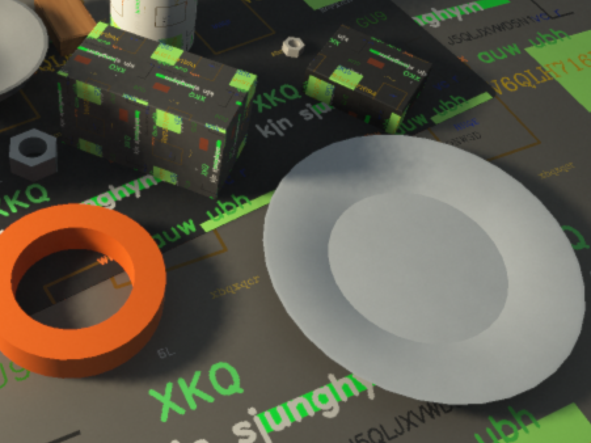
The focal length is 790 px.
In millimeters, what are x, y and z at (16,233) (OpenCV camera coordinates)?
(-179, 8, 497)

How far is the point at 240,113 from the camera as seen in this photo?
545 mm

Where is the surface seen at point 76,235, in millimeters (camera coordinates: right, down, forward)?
(-145, 9, 515)

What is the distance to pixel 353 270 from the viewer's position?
21.73 inches

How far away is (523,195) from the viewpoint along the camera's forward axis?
607mm

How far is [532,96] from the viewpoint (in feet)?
2.319

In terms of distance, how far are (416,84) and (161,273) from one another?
0.275m

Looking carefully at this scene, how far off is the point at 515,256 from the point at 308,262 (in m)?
0.152

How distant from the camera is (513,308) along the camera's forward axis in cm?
55.4

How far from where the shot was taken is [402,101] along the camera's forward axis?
24.89 inches

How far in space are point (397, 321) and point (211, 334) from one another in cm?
12.3

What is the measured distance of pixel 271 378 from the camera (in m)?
0.497

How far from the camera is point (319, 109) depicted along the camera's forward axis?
651 millimetres

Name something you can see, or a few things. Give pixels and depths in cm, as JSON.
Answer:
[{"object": "plate", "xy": [423, 269], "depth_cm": 56.4}, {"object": "box", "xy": [366, 79], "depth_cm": 64.1}]
